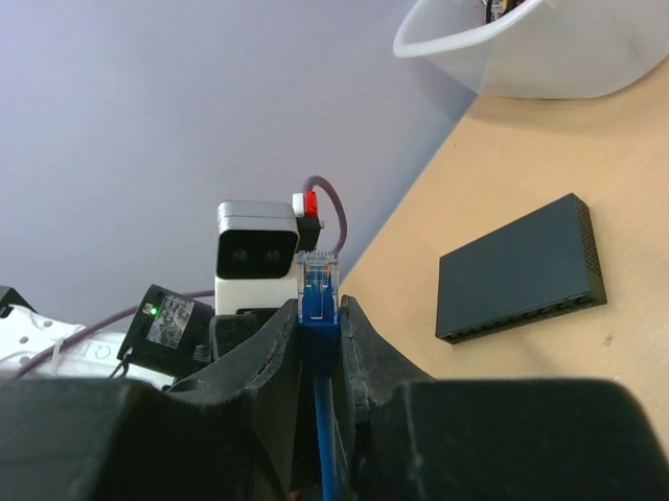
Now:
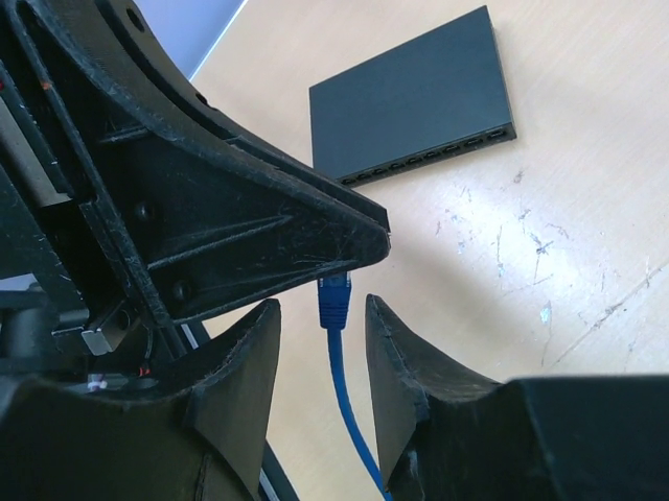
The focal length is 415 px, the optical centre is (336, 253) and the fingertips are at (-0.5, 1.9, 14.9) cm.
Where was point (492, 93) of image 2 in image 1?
[574, 265]
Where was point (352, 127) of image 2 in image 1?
[467, 290]
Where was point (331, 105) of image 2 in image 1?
[454, 272]
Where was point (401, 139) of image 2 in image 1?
[502, 301]
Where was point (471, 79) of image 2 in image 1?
[559, 253]
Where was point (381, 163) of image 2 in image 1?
[485, 320]
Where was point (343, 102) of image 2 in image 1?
[462, 270]
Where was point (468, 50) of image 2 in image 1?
[556, 229]
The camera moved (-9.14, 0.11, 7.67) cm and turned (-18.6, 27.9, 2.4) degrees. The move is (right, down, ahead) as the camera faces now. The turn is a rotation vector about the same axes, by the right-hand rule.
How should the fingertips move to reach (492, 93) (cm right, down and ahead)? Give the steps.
In image 1: (574, 265)
Lens distortion: small
Corrected for the turn = (574, 265) rotated by (18.6, -27.9, -2.4) degrees = (351, 127)
Disparity in x = 351 - 492 = -141 px
Pixels from centre = 351 - 336 = 15 px
Depth = (focal length * move right - pixels from centre * move ahead) / disparity = (415 * (-9.14) - 15 * 7.67) / (-141) = (-3793.1 - 115.05) / (-141) = -3908.15 / (-141) = 27.7 cm
Right of the camera: about 10.6 cm
Down from the camera: about -10.8 cm
Offset = (right, down, depth) - fingertips = (10.6, -10.8, 27.7) - (-0.5, 1.9, 14.9) = (11.1, -12.7, 12.8) cm
Between the fingers? no
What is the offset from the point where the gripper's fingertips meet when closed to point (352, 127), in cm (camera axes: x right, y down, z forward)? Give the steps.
In image 1: (467, 290)
Lens distortion: small
Corrected for the turn = (467, 290) rotated by (18.6, -27.9, -2.4) degrees = (257, 150)
Disparity in x = 257 - 352 = -95 px
Pixels from centre = 257 - 336 = -79 px
Depth = (focal length * move right - pixels from centre * move ahead) / disparity = (415 * (-9.14) - (-79) * 7.67) / (-95) = (-3793.1 - (-605.93)) / (-95) = -3187.17 / (-95) = 33.5 cm
Right of the camera = (x - centre x) * depth / focal length = (352 - 336) * 33.5 / 415 = 1.3 cm
Down from the camera = (y - centre y) * depth / focal length = (127 - 253) * 33.5 / 415 = -10.2 cm
Offset = (right, down, depth) - fingertips = (1.3, -10.2, 33.5) - (-0.5, 1.9, 14.9) = (1.8, -12.1, 18.6) cm
Between the fingers? no
